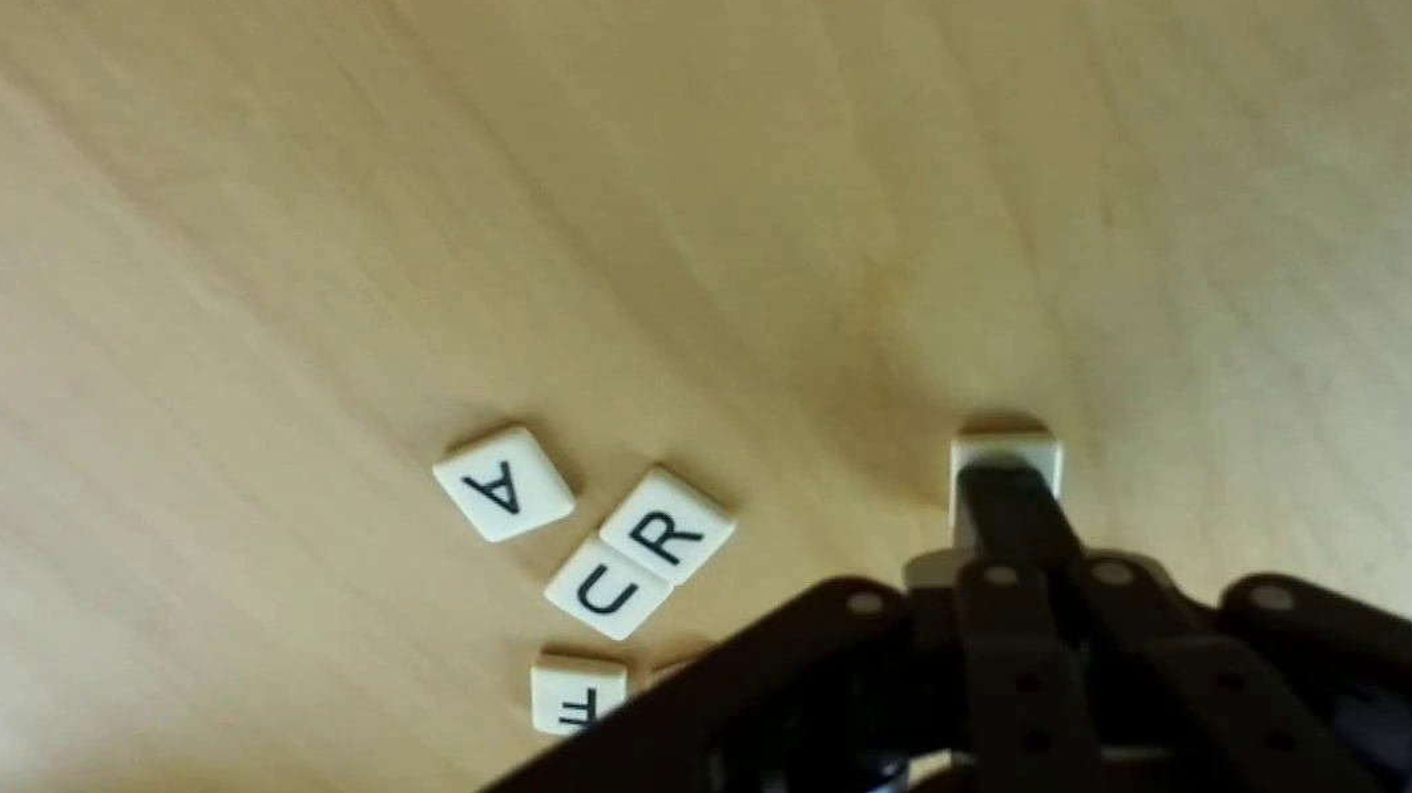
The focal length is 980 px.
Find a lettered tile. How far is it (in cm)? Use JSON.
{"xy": [501, 482], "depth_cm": 17.2}
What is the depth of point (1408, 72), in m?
0.137
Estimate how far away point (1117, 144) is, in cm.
14.3
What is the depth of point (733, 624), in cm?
19.3
